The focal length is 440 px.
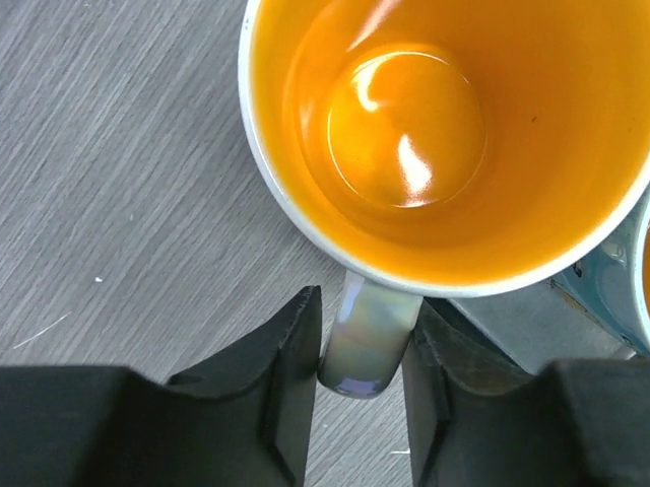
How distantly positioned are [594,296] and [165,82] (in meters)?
0.193

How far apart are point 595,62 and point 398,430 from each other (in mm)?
201

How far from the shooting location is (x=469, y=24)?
0.128 metres

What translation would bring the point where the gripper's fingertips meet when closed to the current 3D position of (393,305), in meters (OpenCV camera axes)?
(0.007, -0.002, -0.032)

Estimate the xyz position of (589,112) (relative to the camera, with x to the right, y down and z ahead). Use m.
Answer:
(0.065, -0.032, 0.101)

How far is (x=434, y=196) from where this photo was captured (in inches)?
6.29

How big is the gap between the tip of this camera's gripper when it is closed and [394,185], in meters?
0.045

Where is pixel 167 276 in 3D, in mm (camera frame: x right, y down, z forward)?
(-77, 16, 224)

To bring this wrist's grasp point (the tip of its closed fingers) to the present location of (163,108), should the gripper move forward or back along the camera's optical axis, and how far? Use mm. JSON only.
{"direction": "forward", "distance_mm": 59}

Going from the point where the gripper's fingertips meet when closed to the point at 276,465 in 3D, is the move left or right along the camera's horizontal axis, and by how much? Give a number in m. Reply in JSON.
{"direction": "left", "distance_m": 0.021}

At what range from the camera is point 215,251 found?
22.0cm

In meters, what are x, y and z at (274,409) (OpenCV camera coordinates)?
(-0.009, 0.031, 0.084)

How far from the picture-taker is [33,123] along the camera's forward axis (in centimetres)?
21.2

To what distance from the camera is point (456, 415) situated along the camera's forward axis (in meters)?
0.064

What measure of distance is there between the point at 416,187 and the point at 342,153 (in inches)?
1.18

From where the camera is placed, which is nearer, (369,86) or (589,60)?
(589,60)

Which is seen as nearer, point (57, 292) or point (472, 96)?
point (472, 96)

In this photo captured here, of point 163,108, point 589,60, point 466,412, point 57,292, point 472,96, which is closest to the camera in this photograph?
point 466,412

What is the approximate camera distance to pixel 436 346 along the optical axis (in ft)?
0.299

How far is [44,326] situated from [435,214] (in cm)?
20.4

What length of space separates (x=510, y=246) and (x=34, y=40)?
0.220 meters

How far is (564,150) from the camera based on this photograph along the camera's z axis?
0.356ft

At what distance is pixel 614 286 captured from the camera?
0.103 meters

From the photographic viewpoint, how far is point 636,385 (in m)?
0.031

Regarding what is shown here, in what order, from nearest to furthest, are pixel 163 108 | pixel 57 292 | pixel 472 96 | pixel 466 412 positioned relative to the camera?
1. pixel 466 412
2. pixel 472 96
3. pixel 163 108
4. pixel 57 292

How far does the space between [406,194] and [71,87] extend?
160 millimetres
